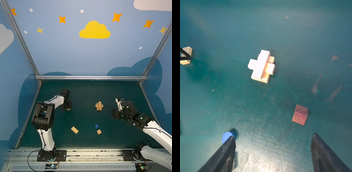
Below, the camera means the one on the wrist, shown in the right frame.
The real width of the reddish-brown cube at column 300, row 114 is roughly 30 millimetres.
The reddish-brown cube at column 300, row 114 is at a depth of 236 millimetres.
